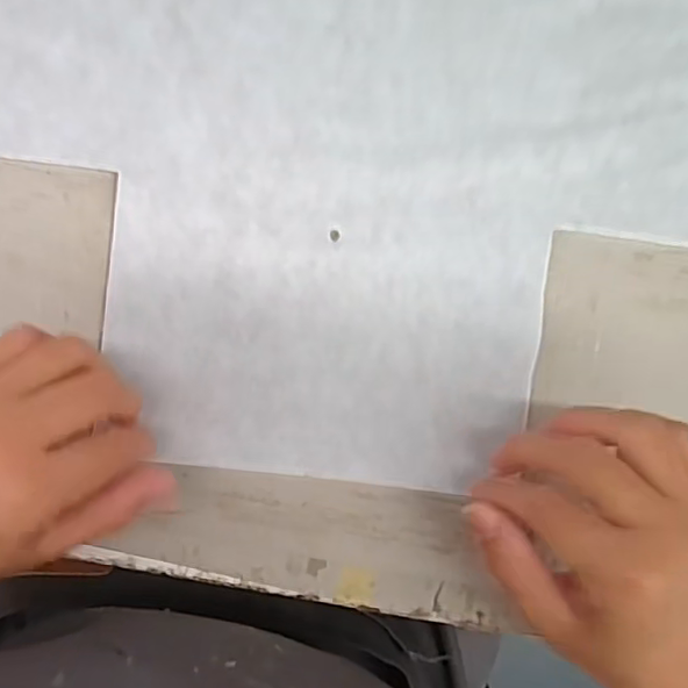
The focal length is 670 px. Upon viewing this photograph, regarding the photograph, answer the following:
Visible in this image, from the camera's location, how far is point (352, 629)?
0.37 meters

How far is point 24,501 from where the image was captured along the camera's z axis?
0.22m

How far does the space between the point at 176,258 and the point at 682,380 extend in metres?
0.26

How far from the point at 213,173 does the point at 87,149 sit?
0.06 meters

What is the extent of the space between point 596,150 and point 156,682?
0.992ft

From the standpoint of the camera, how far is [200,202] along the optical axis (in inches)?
12.26

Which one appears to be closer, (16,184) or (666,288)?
(16,184)

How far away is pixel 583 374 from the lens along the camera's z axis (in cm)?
35.3

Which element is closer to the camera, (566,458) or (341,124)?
(566,458)

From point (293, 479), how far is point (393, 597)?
0.08 metres

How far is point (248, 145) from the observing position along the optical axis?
317 millimetres

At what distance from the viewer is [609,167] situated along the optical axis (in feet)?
1.16

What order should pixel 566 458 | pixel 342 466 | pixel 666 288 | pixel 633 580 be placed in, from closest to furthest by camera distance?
1. pixel 633 580
2. pixel 566 458
3. pixel 342 466
4. pixel 666 288

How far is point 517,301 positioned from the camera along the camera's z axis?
0.34 metres

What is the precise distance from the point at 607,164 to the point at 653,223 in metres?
0.04

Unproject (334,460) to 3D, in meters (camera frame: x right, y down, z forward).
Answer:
(-0.007, 0.058, 0.326)

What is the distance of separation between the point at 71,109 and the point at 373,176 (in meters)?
0.14

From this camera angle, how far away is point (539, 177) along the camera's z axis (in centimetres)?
34.5

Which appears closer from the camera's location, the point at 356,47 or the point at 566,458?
the point at 566,458

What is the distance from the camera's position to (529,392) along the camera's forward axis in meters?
0.34

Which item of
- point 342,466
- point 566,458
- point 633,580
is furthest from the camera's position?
point 342,466

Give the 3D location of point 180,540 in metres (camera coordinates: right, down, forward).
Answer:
(-0.081, 0.097, 0.313)

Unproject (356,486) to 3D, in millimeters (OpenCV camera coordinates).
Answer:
(4, 70, 329)
